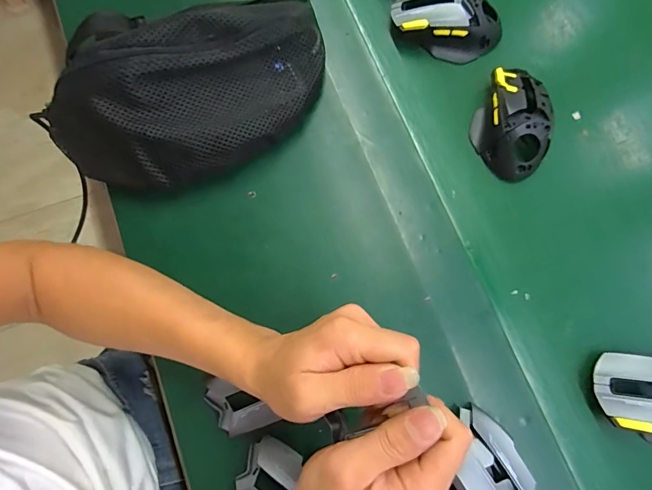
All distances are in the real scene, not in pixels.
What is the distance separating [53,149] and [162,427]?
1.04 metres

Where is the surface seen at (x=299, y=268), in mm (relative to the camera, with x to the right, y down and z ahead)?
(-25, 22, 382)

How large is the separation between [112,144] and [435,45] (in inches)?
13.26

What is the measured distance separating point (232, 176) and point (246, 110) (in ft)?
0.21

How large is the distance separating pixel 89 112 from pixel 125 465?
324mm

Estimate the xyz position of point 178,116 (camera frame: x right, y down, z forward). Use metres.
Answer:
(-0.130, -0.114, 0.354)

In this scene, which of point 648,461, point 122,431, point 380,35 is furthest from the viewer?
point 380,35

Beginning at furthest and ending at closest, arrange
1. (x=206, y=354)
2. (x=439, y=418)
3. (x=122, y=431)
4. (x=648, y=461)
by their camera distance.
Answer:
1. (x=122, y=431)
2. (x=648, y=461)
3. (x=206, y=354)
4. (x=439, y=418)

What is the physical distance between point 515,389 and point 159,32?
17.17 inches

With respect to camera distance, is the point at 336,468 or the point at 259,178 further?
the point at 259,178

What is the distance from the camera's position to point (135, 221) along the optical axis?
387 millimetres

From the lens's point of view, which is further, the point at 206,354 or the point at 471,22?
the point at 471,22

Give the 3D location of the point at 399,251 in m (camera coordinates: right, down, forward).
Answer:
(0.070, 0.006, 0.378)

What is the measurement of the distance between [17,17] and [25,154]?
0.45m

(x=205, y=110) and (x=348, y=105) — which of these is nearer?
(x=205, y=110)

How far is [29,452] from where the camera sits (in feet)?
1.12

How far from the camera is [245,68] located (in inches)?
14.39

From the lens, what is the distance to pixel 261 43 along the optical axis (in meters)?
0.37

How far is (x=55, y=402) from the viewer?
0.39 meters

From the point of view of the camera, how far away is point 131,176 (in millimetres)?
376

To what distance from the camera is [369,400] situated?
0.22m

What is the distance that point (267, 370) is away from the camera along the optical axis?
258mm

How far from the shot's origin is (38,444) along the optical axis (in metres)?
0.35
